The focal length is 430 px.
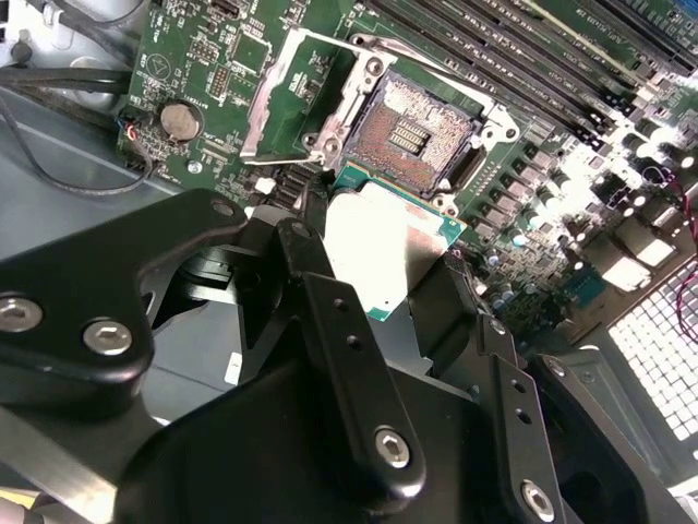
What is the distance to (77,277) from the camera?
68mm

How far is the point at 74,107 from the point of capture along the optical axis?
0.803 ft

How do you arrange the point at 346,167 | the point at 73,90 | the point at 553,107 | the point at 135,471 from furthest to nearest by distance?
the point at 73,90 → the point at 553,107 → the point at 346,167 → the point at 135,471

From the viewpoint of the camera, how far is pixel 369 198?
0.137 m

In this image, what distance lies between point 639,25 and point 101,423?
251mm

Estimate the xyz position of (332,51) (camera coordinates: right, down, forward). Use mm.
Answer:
(-8, -103, 212)

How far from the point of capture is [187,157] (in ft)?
0.810

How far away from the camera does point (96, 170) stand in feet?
0.770

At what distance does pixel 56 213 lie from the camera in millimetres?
200

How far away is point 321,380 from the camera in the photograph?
0.240 ft

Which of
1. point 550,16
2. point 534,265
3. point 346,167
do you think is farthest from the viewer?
point 534,265

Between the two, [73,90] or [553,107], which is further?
[73,90]

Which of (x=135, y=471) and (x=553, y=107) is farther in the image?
(x=553, y=107)

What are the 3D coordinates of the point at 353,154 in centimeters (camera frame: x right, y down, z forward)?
(0.3, -5.8, 23.9)

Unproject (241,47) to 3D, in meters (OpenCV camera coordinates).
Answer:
(-0.053, -0.105, 0.212)

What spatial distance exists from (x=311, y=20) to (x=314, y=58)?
1.7 centimetres

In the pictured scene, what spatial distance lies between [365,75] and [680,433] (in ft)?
0.756

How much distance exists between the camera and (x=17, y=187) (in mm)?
200

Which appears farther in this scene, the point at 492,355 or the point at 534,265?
the point at 534,265

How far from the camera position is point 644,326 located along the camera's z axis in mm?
244

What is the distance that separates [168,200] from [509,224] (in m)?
0.219

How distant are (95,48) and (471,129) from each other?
0.675 feet

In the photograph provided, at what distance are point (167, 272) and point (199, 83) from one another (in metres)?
0.171
